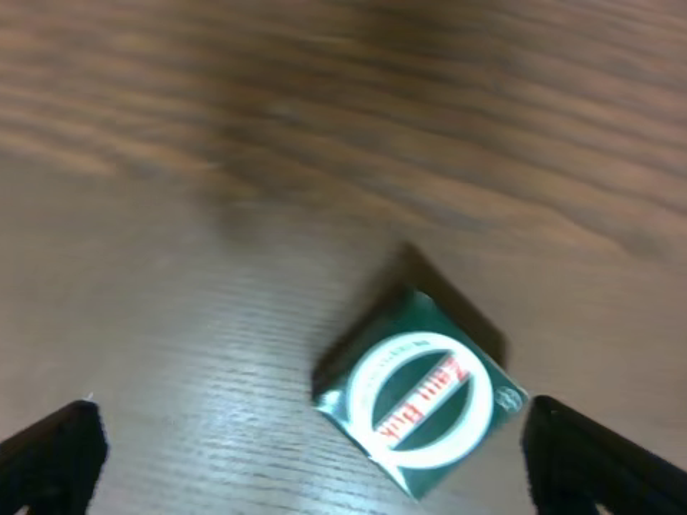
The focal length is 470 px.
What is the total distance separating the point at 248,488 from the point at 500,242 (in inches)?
6.26

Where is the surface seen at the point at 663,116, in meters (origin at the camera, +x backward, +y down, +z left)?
(-0.209, -0.060, -0.135)

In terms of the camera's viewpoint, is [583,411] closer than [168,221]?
No

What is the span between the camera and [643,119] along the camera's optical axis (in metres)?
0.209

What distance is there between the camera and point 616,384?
0.719 feet

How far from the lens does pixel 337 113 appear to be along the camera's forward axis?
198 millimetres

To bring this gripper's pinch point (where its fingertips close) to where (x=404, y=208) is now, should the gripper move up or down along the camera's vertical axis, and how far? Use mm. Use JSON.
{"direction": "up", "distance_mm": 55}

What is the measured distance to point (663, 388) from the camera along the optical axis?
0.221m

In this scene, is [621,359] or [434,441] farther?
[621,359]

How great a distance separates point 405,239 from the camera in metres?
0.205

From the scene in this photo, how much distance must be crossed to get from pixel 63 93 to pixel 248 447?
0.574 feet

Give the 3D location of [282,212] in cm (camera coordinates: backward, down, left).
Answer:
(-20.0, -1.9, 2.7)

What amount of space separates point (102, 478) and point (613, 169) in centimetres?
26.7

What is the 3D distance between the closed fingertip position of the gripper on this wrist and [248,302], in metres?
0.113

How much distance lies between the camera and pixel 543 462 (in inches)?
3.40

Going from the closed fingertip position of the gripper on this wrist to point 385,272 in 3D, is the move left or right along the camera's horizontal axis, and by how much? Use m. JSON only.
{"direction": "right", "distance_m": 0.027}

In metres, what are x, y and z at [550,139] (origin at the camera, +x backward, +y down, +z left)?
(-0.206, -0.050, -0.088)

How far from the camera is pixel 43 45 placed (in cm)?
18.5

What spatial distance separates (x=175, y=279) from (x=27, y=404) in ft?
0.296

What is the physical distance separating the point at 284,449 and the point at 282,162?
0.423ft

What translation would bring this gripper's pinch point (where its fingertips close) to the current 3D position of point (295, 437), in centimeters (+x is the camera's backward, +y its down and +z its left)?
(-11.5, 4.8, 1.3)

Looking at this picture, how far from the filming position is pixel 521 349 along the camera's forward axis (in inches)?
8.43

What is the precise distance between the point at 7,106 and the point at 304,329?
160mm

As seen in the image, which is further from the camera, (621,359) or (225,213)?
(621,359)

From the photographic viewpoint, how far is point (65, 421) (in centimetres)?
8.4
